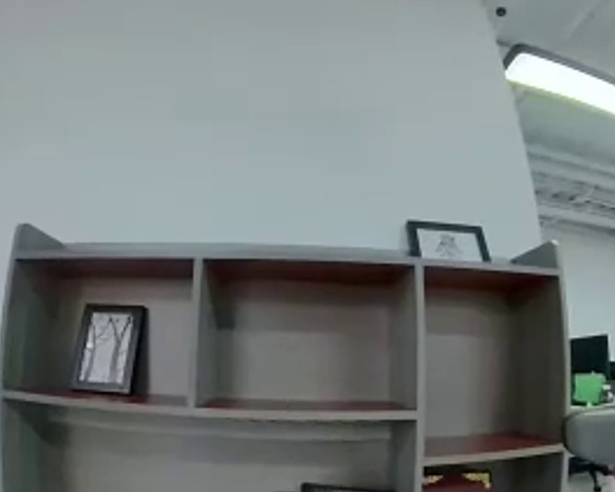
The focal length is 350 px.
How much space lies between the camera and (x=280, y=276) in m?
0.56

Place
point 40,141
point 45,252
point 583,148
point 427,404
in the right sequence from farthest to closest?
point 583,148
point 40,141
point 427,404
point 45,252

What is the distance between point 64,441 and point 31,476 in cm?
8.3

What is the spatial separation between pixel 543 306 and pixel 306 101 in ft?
1.91

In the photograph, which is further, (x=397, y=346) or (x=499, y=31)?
(x=499, y=31)

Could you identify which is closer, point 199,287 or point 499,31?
point 199,287

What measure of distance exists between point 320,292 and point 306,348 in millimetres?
98

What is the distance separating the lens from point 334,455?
500 millimetres

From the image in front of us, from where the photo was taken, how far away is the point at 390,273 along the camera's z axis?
1.722 ft

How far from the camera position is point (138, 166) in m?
0.64

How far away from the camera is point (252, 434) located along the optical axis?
0.50 m

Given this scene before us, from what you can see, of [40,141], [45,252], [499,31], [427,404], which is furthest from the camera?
[499,31]

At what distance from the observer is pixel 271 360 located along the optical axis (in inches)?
21.55

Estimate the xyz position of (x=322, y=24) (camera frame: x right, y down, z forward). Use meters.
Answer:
(0.039, -0.524, 0.788)

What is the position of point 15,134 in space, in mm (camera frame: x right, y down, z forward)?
(-646, -279, 649)

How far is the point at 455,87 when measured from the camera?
762 millimetres

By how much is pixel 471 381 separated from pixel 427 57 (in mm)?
714

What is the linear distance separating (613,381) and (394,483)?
2.83 metres

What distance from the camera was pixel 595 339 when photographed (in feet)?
7.50

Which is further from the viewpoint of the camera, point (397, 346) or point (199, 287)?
point (397, 346)

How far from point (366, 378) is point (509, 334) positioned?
284 mm

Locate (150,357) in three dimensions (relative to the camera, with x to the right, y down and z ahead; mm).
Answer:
(-262, 180, 528)

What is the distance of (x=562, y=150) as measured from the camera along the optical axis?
2529mm
